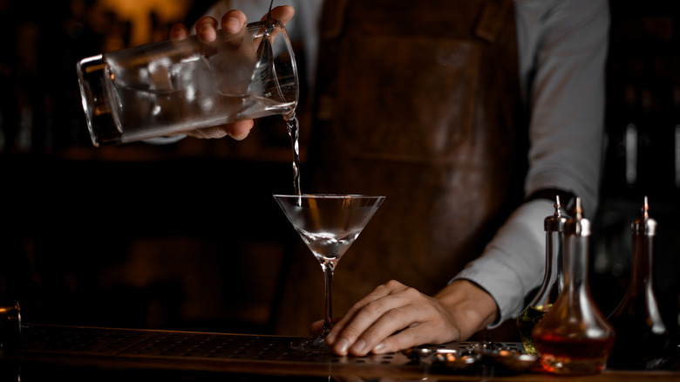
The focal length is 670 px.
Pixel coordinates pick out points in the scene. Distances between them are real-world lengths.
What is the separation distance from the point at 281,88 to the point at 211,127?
0.23 metres

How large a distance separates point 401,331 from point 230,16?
20.3 inches

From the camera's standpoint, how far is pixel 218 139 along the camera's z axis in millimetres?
2328

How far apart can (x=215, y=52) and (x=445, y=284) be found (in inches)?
35.7

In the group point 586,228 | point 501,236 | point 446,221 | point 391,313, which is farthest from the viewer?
point 446,221

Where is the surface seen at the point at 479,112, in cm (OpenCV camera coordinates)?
(34, -19, 164)

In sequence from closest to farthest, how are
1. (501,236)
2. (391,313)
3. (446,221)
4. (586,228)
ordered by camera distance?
(586,228), (391,313), (501,236), (446,221)

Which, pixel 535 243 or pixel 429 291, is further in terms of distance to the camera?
pixel 429 291

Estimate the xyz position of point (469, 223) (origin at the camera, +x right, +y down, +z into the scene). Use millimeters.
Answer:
(315, 80, 1637)

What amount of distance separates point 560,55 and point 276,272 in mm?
1456

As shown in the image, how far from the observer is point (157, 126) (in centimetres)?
99

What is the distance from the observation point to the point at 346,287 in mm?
1663

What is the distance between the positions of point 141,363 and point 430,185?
3.22 ft

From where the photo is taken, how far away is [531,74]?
1.73m

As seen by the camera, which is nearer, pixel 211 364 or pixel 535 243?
pixel 211 364

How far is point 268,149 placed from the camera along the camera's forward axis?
2.37m

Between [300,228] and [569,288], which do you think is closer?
[569,288]

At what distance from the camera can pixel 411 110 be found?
165 centimetres

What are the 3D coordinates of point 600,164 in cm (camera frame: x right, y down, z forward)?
(62, -6, 161)

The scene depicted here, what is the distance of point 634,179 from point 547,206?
2.47ft

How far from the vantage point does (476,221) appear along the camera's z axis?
1638 mm

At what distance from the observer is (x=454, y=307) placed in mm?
1160

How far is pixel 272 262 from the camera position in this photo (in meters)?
2.65
